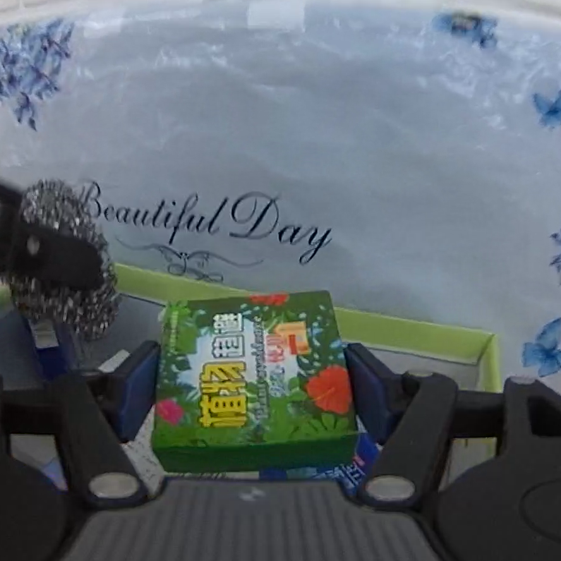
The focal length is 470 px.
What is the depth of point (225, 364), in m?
0.127
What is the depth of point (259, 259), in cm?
26.2
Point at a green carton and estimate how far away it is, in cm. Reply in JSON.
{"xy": [254, 390], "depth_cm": 12.0}
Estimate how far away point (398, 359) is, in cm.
24.0
